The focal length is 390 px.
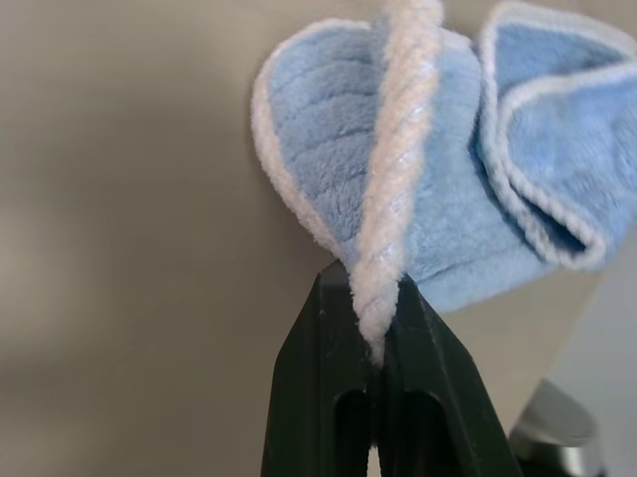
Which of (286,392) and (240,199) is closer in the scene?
(286,392)

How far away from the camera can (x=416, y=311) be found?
6.8cm

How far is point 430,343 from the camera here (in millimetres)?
64

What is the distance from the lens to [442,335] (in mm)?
67

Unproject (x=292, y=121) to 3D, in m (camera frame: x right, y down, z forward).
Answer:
(-0.007, -0.031, 0.102)

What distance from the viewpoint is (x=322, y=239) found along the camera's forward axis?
9.1 cm

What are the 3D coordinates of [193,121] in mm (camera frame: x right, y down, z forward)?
(-33, -31, 102)

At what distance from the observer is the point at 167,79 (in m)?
0.103

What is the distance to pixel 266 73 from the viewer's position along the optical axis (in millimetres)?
103

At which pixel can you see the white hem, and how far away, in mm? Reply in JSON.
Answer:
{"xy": [390, 198], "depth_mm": 68}

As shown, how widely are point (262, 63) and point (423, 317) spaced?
0.294ft

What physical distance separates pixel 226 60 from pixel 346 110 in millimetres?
39

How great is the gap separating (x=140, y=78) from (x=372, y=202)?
0.235 ft

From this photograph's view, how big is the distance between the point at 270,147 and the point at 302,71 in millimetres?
23

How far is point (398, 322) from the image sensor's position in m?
0.066

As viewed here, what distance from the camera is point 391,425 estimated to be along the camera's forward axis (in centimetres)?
6.2

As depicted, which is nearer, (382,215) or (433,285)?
(382,215)
